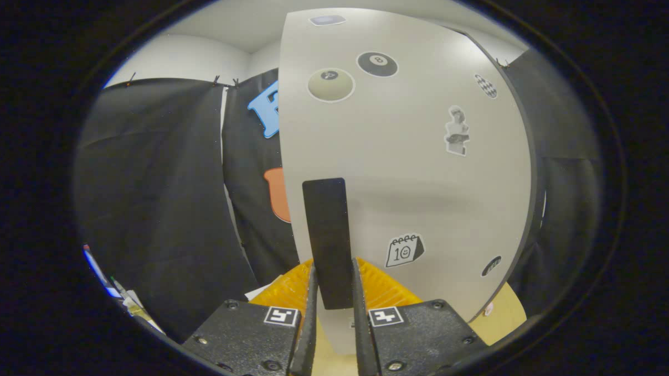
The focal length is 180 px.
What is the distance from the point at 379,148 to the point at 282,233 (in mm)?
697

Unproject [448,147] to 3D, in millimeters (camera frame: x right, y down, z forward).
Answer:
(133, -55, 171)

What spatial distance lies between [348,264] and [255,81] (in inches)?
41.08

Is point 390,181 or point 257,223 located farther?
point 257,223

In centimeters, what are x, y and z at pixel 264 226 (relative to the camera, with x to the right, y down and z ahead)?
(-32.2, 20.5, 75.8)

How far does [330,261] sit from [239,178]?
769mm

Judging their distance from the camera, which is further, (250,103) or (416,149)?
(250,103)

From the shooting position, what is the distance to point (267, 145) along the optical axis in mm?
737

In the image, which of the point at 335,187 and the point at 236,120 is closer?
the point at 335,187

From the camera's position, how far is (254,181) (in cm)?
74.9

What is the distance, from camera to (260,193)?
29.51 inches

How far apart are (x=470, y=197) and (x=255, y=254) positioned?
908 mm

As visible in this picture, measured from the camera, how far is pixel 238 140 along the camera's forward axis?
74.6 cm

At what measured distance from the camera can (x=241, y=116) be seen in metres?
0.743

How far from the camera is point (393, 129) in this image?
175 mm

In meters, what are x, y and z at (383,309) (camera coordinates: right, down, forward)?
(0.025, 0.070, 0.066)

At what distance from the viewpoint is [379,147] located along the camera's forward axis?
0.579 feet

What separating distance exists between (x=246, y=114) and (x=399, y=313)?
964mm

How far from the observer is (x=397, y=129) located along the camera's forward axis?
175 mm

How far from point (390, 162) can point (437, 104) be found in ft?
0.373

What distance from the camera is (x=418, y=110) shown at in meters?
0.171
